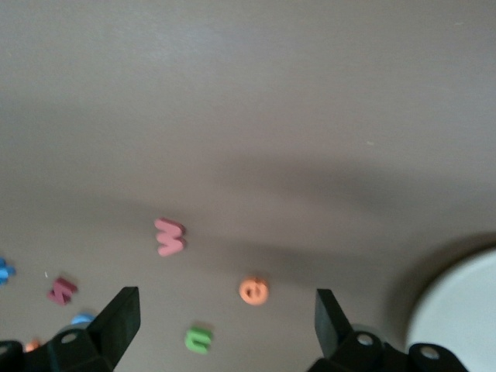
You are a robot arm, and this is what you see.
Lining up with the beige plate seen at <457, 318> — what's the left/right and up/down move for the gripper? Measure in inches. Round it. -> Right: 8 inches, down: 3 inches.
how far forward must the claw go to be level with the beige plate seen at <457, 318>
Measure in inches. Round it. -> 4 inches.
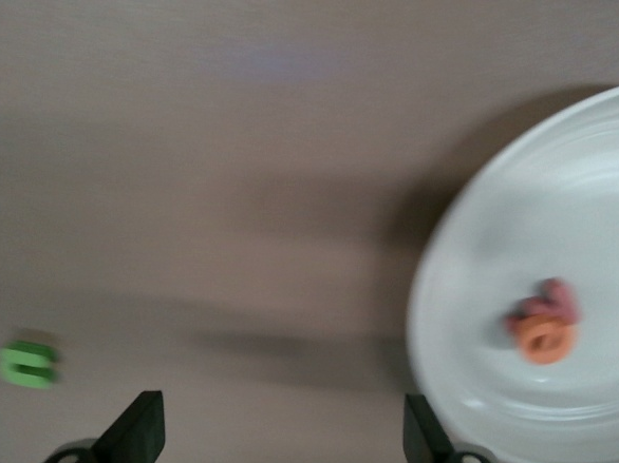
Lining up with the beige plate seen at <564, 421> — what's the left/right and up/down move for the gripper? Measure in inches. Round it. -> Right: 6 inches, down: 2 inches.
how far forward must the claw go to be level with the beige plate seen at <564, 421>
Measure in inches. Round it. -> 2 inches.
